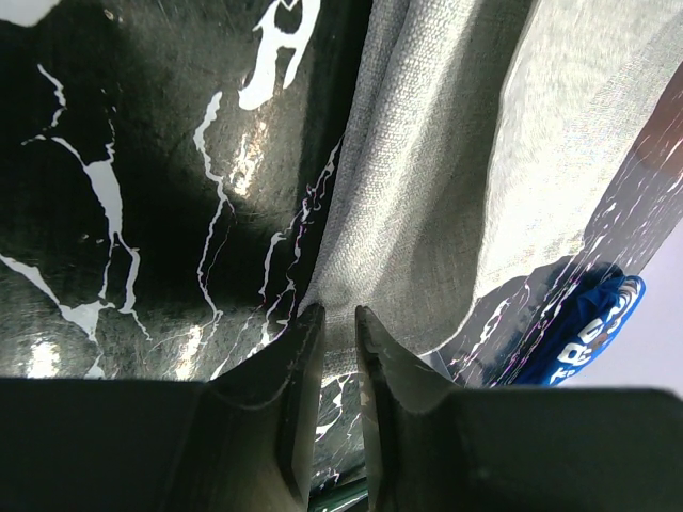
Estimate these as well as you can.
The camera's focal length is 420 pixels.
how much deeper in the frame is point x=661, y=309 than point x=541, y=154
[1] 53 cm [2] 26 cm

[1] 53 cm

What's the depth of point x=266, y=280 in this frame?
[1] 54 cm [2] 109 cm [3] 13 cm [4] 26 cm

[3] 13 cm

From the camera, how far is point x=121, y=113?
[1] 8 cm [2] 4 cm

[1] 8 cm

Point x=661, y=309 to point x=485, y=325, how far?
[1] 9 cm [2] 18 cm [3] 62 cm [4] 33 cm

[3] 62 cm

What is the distance between point x=565, y=92 and point x=266, y=280, measured point to point?
[1] 9 cm [2] 15 cm [3] 5 cm [4] 25 cm

[2] 15 cm

how far away is point x=541, y=154 from point x=121, y=113
[1] 55 cm [2] 18 cm [3] 31 cm

[2] 18 cm

